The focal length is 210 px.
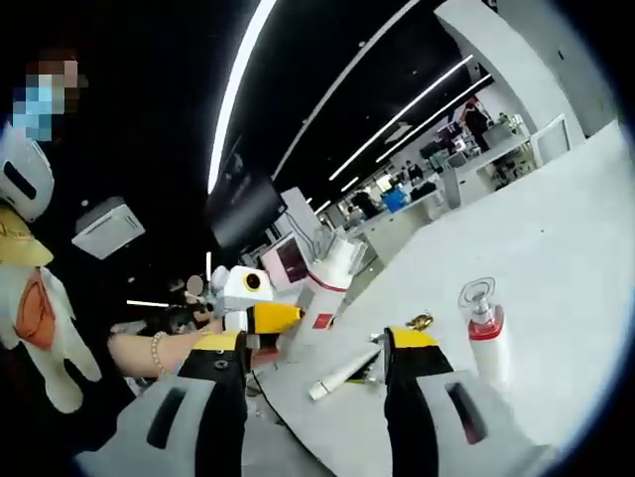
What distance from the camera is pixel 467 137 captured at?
3.401 meters

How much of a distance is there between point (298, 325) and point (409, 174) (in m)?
6.039

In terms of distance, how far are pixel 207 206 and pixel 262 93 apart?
1918 millimetres

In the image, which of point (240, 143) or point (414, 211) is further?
point (414, 211)

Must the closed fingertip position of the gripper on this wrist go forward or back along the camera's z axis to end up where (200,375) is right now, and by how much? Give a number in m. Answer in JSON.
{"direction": "back", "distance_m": 0.068}

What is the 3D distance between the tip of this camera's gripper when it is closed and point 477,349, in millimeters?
164

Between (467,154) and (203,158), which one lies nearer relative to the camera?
(203,158)

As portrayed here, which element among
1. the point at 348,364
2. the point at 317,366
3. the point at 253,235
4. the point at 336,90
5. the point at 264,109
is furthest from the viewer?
the point at 336,90

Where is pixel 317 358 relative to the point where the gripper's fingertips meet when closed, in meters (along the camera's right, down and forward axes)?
(-0.001, 0.291, 0.414)

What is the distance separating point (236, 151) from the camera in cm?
74.9

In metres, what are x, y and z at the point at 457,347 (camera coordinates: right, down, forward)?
(0.246, 0.186, 0.263)

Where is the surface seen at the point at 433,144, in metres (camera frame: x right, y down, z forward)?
(3.206, -2.553, 4.600)

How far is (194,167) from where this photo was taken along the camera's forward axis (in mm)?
2525

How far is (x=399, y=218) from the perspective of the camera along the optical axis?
2.687 meters

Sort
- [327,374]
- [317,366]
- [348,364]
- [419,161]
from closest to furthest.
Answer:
1. [348,364]
2. [327,374]
3. [317,366]
4. [419,161]

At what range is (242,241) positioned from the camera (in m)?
0.944

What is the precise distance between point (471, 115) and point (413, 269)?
4.030 metres

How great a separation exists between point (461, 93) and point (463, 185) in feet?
14.515

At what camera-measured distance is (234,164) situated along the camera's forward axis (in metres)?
0.783

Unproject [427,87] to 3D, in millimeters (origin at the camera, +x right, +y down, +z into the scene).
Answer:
(2568, -3442, 3336)

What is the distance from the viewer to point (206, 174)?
9.283ft

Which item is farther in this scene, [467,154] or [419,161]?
[419,161]

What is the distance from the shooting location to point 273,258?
1.007 m

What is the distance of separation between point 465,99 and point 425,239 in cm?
580.6

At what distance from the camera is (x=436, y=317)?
385 millimetres

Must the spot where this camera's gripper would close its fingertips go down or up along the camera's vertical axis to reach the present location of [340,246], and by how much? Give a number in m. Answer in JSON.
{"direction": "up", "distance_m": 0.049}

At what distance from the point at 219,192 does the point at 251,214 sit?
0.264 metres
